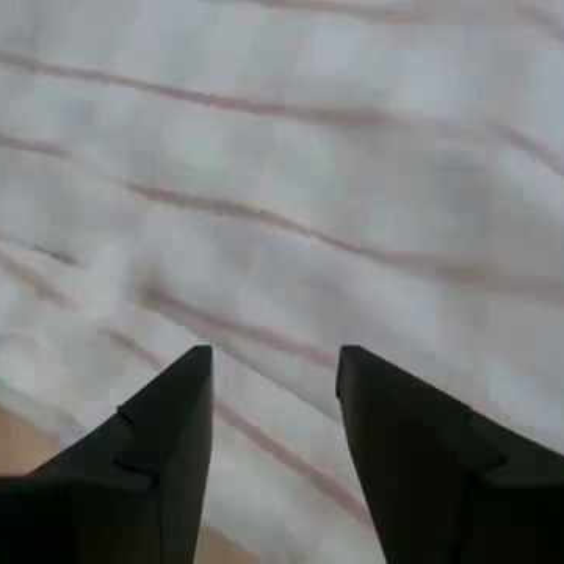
What's the sideways correction so the jaws line up with the cloth at (66, 188)?
left: 0.105 m
Teleop check — nudging the hand 0.31 m forward, would it still be short of the cloth at (66, 188)? (yes/no)
no
What up/down adjustment of the end effector, in its own frame, centers it on the cloth at (66, 188)?
up: 0.005 m
